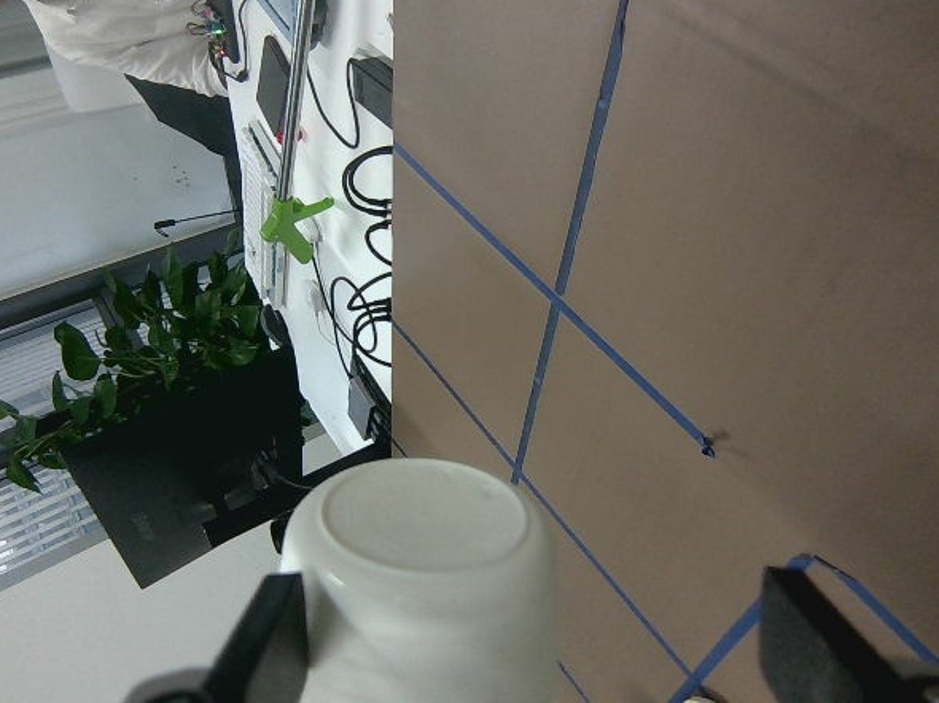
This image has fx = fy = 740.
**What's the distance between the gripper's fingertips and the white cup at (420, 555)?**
29 millimeters

